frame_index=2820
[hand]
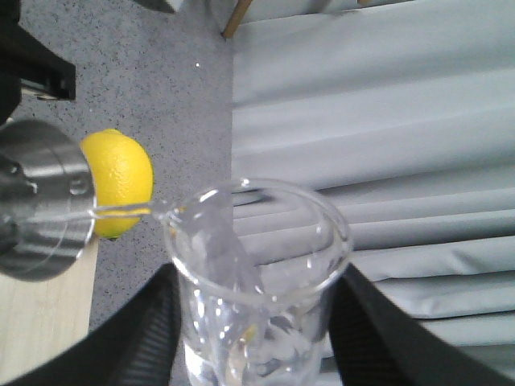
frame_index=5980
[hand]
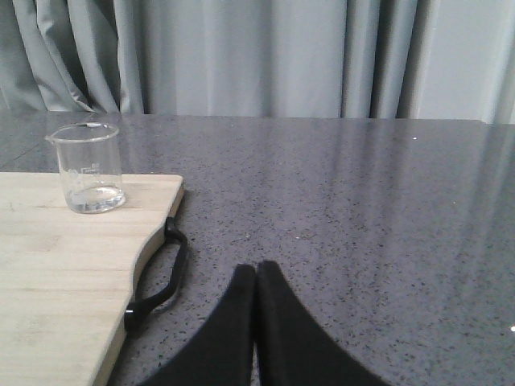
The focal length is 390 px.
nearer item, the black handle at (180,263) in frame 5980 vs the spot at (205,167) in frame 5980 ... the black handle at (180,263) in frame 5980
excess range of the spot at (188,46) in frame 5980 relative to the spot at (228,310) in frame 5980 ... 22.6 inches
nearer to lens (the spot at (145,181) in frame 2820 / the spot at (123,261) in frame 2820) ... the spot at (145,181) in frame 2820
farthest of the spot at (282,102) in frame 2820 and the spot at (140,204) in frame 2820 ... the spot at (282,102) in frame 2820
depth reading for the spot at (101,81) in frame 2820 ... 16.0 inches
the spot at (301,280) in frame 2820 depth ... 5.5 inches
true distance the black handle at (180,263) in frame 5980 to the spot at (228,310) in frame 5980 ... 7.1 inches
